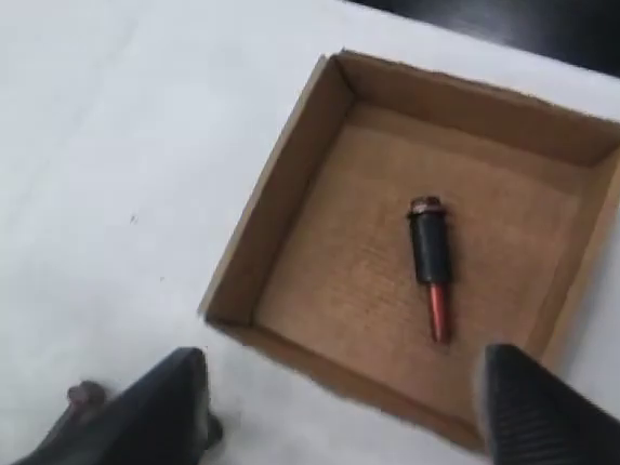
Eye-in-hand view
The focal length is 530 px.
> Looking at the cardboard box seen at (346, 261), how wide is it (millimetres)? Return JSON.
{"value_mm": 158}
